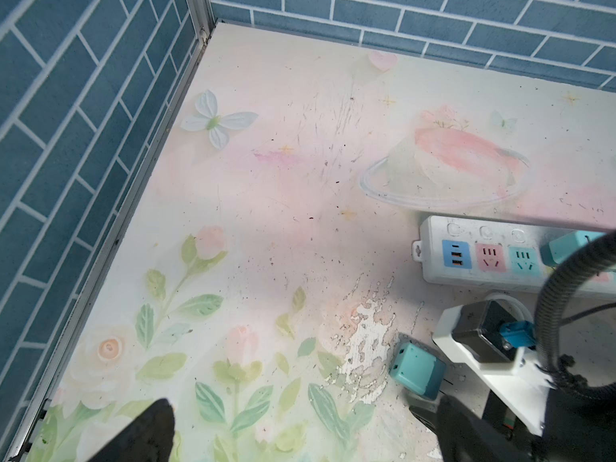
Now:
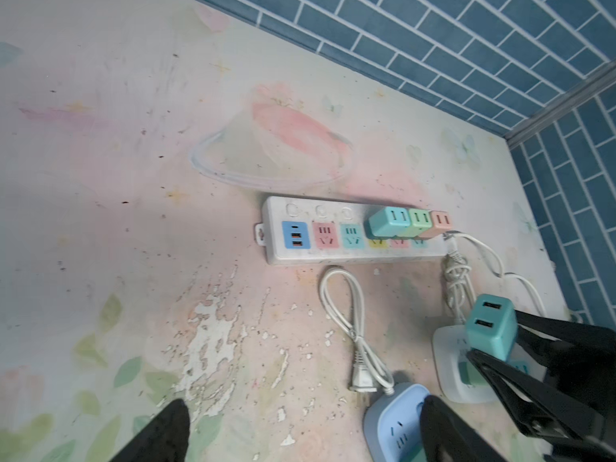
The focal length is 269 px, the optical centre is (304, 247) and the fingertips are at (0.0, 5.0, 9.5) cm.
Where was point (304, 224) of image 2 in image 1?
[466, 244]
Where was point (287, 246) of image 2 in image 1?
[446, 264]
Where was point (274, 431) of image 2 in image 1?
[421, 439]
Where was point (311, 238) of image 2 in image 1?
[473, 258]
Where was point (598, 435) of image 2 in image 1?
out of view
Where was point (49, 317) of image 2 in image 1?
[263, 295]
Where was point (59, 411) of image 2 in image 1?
[265, 362]
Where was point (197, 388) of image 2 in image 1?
[355, 375]
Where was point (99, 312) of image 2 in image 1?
[291, 298]
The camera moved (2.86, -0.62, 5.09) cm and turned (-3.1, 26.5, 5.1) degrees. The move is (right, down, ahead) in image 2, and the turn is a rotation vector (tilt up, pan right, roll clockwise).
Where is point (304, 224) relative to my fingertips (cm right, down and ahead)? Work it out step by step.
Match in image 1: (466, 244)
Lens distortion: small
With the camera's turn undone = (466, 244) rotated by (3.1, -26.5, -5.1) degrees = (324, 223)
Disparity in x = 324 - 304 = 20 px
Pixels from centre = 324 - 304 = 20 px
Depth = (focal length * move right - pixels from centre * move ahead) / disparity = (269 * 2.86 - 20 * 5.09) / 20 = (769.34 - 101.8) / 20 = 667.54 / 20 = 33.4 cm
Right of the camera: about 0.0 cm
Down from the camera: about -2.7 cm
From the fingertips = (right, down, depth) - fingertips = (0.0, -2.7, 33.4) - (0.0, 5.0, 9.5) = (0.0, -7.7, 23.9) cm
Between the fingers? no
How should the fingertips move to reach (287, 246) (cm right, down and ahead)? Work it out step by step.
Match in image 1: (446, 264)
Lens distortion: small
With the camera's turn undone = (446, 264) rotated by (3.1, -26.5, -5.1) degrees = (310, 242)
Disparity in x = 310 - 287 = 23 px
Pixels from centre = 310 - 304 = 6 px
Depth = (focal length * move right - pixels from centre * move ahead) / disparity = (269 * 2.86 - 6 * 5.09) / 23 = (769.34 - 30.54) / 23 = 738.8 / 23 = 32.1 cm
Right of the camera = (x - centre x) * depth / focal length = (287 - 304) * 32.1 / 269 = -2.0 cm
Down from the camera = (y - centre y) * depth / focal length = (246 - 247) * 32.1 / 269 = -0.1 cm
From the fingertips = (right, down, depth) - fingertips = (-2.0, -0.1, 32.1) - (0.0, 5.0, 9.5) = (-2.0, -5.1, 22.6) cm
Between the fingers? no
